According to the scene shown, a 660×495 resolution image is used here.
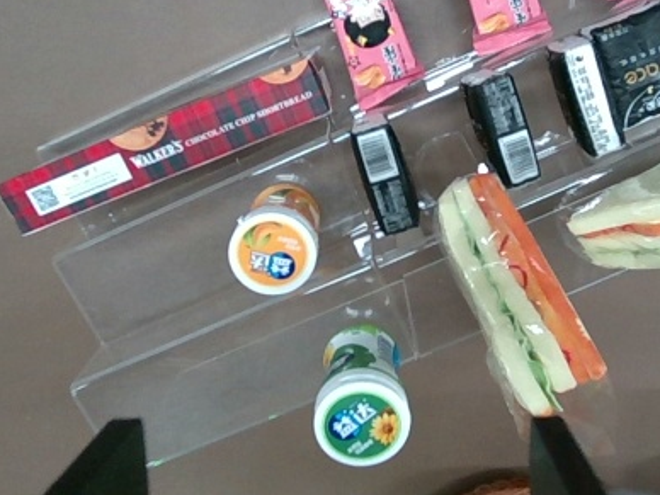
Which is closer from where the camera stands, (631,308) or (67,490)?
(67,490)

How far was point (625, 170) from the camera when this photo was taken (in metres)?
0.422

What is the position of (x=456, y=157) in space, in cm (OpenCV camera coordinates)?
(10.7, -7.6, 54.2)

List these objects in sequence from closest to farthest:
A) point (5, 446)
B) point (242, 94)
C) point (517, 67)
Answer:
point (242, 94)
point (517, 67)
point (5, 446)

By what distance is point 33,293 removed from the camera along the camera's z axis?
24.34 inches

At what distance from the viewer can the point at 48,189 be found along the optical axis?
18.48 inches

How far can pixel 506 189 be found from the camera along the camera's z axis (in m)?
0.430

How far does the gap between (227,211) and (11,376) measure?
0.272 m

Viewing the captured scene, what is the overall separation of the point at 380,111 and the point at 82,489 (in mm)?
391

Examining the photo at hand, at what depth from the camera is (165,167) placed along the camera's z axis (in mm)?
461

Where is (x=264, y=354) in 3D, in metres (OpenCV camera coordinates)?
(-0.057, 0.095, 0.603)

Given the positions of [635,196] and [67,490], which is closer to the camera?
[67,490]

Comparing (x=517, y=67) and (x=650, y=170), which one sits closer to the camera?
(x=650, y=170)

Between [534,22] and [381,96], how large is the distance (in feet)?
0.418

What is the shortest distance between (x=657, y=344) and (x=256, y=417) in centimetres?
38.2

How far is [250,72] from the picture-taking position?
53.7 centimetres

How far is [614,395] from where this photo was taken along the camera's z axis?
2.042 feet

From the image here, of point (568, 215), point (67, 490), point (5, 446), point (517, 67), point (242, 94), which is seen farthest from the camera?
point (5, 446)

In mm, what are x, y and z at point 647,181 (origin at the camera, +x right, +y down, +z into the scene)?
(193, -40, 381)

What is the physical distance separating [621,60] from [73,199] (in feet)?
1.266

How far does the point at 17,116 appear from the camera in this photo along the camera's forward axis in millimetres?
568

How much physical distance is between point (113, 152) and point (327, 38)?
191mm

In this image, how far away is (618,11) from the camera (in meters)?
0.474
